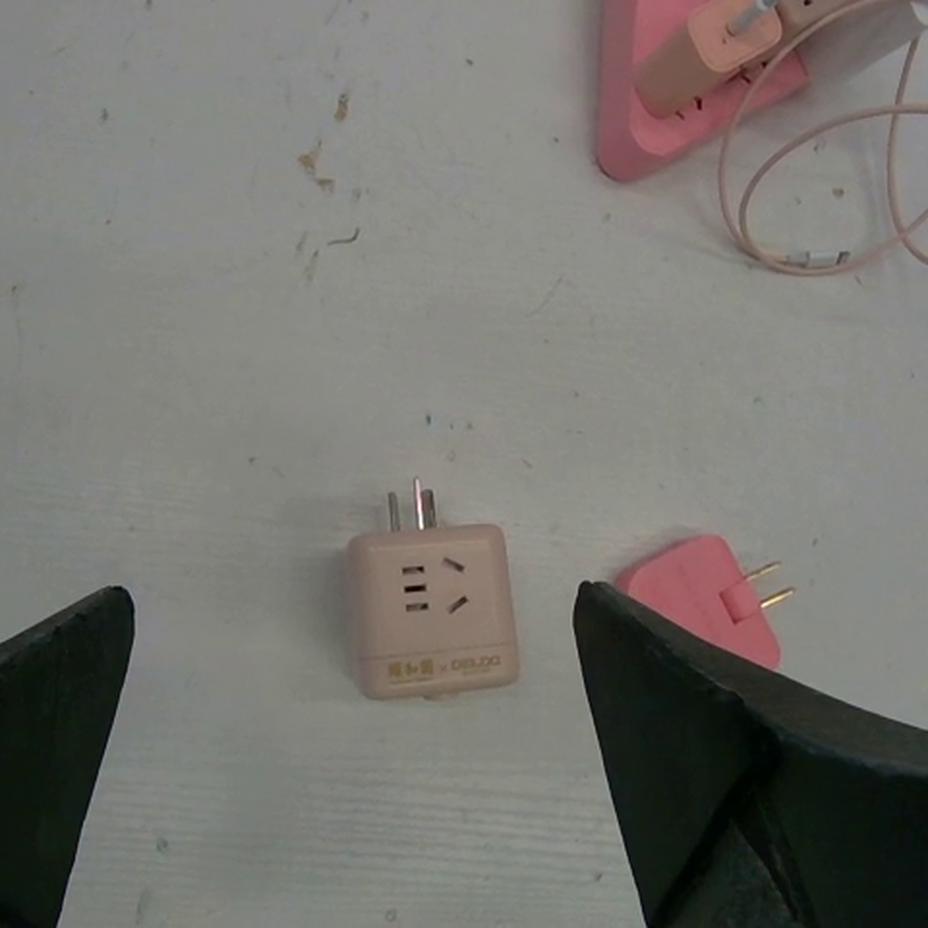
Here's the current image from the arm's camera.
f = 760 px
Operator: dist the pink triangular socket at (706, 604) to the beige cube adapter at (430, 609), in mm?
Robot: 132 mm
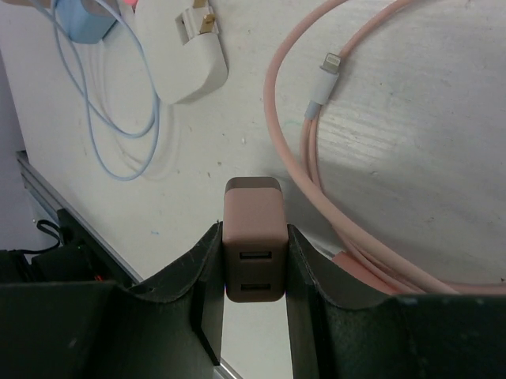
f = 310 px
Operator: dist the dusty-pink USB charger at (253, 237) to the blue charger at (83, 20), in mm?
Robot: 212 mm
